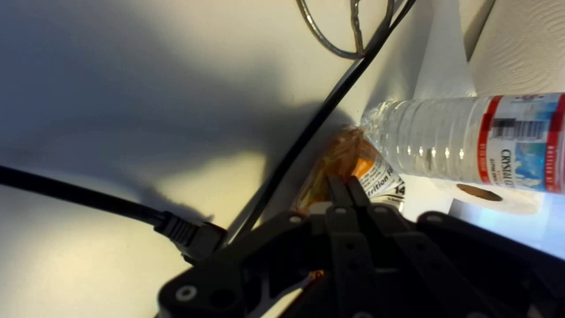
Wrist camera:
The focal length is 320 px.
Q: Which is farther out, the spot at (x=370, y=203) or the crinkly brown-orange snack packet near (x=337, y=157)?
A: The crinkly brown-orange snack packet near (x=337, y=157) is the more distant one.
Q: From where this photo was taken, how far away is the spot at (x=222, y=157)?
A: 195 mm or so.
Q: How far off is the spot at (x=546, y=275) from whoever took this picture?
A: It's 92 mm away.
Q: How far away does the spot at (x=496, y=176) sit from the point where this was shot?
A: 208 mm.
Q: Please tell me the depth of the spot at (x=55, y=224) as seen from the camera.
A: It's roughly 144 mm from the lens.
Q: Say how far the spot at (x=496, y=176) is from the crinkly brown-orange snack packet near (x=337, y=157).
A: 107 mm
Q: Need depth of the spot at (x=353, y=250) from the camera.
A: Looks like 96 mm.
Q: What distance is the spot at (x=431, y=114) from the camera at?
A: It's 241 mm away.
